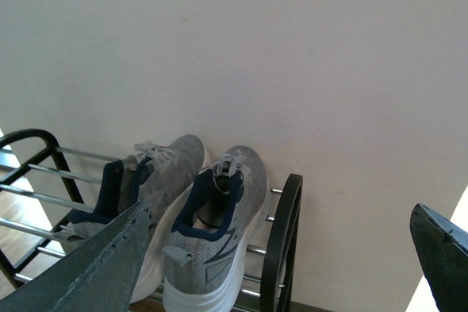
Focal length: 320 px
**Question:** How far apart are the fingertips and the whole shoe rack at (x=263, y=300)? Measure in cm.
**Answer:** 30.0

